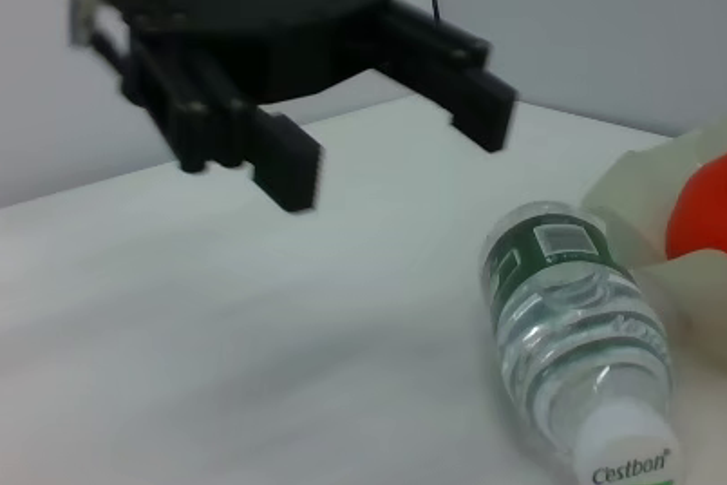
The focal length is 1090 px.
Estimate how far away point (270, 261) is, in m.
0.626
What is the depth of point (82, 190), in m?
0.832
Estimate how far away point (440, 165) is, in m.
0.754
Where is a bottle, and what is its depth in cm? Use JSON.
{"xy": [586, 364], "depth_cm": 36.0}
